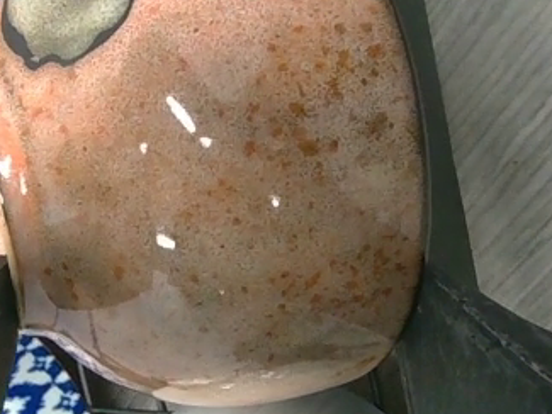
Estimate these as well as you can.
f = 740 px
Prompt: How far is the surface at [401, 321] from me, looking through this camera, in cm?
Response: I'd say 13.6 centimetres.

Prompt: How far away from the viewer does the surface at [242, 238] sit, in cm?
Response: It's about 12.0 centimetres away.

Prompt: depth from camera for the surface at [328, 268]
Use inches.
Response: Depth: 4.9 inches.

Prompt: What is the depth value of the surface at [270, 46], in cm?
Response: Estimated at 11.4 centimetres.

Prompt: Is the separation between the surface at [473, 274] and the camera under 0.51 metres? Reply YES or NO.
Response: YES

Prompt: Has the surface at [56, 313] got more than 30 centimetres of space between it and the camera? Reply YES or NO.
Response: NO

